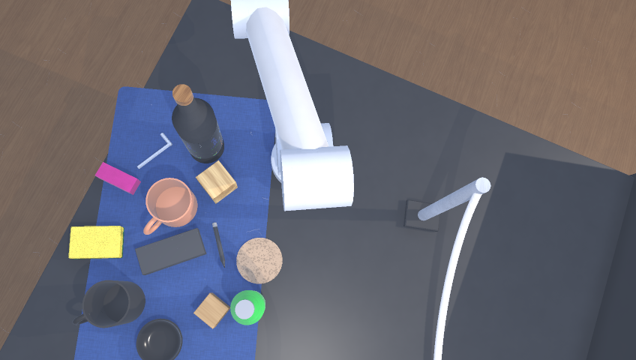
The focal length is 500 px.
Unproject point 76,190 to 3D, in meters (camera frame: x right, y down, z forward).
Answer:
(-0.848, 0.036, 1.757)

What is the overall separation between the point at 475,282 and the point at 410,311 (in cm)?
15.7

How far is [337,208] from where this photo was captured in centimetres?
107.8

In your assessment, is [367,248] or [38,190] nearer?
[367,248]

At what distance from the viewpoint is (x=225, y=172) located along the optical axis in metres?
1.014

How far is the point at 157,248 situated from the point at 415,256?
0.537 meters

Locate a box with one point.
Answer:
(170, 251)

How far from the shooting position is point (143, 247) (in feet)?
3.275

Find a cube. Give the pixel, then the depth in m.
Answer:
(217,181), 1.009 m

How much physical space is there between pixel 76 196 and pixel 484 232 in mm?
1381

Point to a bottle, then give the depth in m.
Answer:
[196,126], 0.872 m

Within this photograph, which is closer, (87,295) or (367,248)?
(87,295)

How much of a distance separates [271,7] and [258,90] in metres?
0.232

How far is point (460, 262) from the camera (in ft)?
3.531

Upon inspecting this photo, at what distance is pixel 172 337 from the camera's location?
0.988 m

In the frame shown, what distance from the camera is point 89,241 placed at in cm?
99.2

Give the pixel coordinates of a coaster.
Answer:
(259, 260)

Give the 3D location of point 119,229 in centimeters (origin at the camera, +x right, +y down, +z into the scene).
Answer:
(-39.8, 10.0, 100.2)

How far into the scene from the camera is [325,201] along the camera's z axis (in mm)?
765

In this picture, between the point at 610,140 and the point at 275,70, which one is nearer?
the point at 275,70

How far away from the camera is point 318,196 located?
0.757 metres
